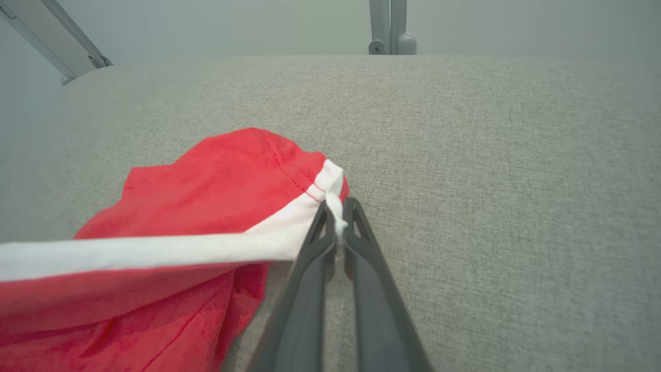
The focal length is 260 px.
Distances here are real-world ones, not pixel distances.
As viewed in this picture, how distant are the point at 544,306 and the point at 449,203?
6.5 cm

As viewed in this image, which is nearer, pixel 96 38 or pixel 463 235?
pixel 463 235

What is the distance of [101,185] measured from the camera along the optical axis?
21.8cm

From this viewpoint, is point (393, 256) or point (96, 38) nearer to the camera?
point (393, 256)

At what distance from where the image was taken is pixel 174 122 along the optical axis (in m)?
0.25

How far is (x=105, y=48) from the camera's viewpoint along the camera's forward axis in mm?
777

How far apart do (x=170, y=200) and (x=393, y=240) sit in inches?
5.33

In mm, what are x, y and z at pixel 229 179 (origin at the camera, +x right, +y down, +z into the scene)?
(-63, -3, 161)

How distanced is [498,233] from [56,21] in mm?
1168

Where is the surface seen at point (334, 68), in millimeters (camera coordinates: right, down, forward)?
(6, -118, 258)

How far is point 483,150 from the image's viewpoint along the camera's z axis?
0.17m

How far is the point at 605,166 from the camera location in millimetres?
146

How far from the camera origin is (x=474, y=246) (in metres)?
0.13

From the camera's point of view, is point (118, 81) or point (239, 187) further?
point (118, 81)

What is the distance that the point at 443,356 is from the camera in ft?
0.36

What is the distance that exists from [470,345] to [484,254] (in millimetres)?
45

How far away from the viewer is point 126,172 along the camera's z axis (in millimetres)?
220

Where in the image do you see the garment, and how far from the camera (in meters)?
[206,206], 0.151 meters
